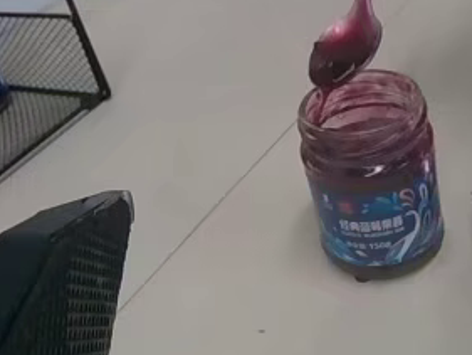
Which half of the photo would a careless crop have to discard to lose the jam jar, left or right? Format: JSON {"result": "right"}
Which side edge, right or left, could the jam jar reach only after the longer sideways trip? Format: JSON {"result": "left"}
